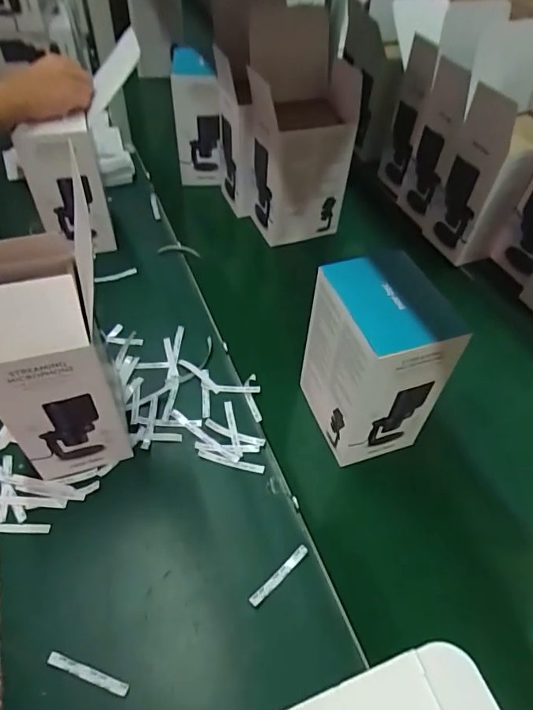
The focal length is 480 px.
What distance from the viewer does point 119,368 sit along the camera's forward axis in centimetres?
75.0

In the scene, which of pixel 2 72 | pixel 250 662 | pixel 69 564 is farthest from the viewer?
pixel 2 72

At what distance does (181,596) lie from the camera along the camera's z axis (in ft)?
1.74

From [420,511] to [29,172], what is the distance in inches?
42.35

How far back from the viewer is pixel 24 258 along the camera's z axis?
54.2cm

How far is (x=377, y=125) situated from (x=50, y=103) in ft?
2.27

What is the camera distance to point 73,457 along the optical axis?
588 millimetres

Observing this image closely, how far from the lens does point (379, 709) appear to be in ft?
0.82

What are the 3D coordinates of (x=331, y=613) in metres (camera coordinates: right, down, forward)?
(0.070, 0.277, 0.508)

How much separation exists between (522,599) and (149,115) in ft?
4.72

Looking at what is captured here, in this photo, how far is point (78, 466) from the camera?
0.61 meters

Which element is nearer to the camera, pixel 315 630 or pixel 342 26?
pixel 315 630

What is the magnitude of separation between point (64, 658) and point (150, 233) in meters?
0.75

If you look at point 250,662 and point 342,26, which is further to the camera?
point 342,26

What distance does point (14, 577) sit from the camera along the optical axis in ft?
1.77

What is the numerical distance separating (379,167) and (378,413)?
2.589 ft

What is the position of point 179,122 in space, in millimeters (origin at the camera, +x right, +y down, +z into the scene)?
(-188, -499, 1022)

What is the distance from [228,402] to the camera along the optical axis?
70.1 cm

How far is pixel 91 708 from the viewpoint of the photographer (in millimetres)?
464

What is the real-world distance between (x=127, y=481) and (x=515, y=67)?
90.2 cm

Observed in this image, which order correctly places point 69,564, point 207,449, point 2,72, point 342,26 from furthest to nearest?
point 342,26 → point 2,72 → point 207,449 → point 69,564

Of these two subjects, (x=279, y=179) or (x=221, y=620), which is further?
(x=279, y=179)

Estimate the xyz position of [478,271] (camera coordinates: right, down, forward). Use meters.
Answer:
(0.419, -0.165, 0.939)
